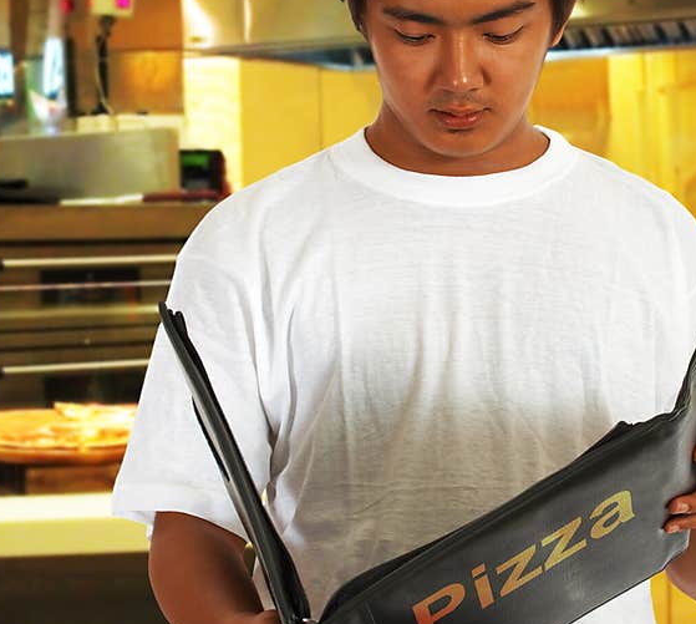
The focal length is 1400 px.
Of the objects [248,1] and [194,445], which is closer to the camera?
[194,445]

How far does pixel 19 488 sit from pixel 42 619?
0.96 ft

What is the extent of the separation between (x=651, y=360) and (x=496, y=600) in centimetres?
24

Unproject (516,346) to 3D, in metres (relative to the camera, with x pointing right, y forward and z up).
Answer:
(0.11, 0.91, -0.02)

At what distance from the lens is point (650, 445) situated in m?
0.76

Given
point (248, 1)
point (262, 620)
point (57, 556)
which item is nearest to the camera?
point (262, 620)

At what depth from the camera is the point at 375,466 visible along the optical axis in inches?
36.0

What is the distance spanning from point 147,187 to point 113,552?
2.45 metres

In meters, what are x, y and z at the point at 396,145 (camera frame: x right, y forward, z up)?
(0.03, 0.95, 0.11)

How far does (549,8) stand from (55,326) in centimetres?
146

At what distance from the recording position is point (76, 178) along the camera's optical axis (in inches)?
175

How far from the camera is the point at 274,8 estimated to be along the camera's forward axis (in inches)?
167

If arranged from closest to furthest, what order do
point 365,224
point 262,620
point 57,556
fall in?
point 262,620 < point 365,224 < point 57,556

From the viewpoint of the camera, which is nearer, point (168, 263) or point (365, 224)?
point (365, 224)

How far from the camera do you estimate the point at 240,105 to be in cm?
556

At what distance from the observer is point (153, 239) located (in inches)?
140

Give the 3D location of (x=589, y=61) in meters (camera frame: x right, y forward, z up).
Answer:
(0.95, 5.58, 0.99)

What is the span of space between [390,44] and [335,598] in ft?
1.14

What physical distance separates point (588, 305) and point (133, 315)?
4.65ft

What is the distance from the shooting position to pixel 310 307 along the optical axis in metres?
0.91

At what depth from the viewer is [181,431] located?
91 centimetres

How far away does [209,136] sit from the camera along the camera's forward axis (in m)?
5.56

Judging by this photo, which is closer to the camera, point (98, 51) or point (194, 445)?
point (194, 445)
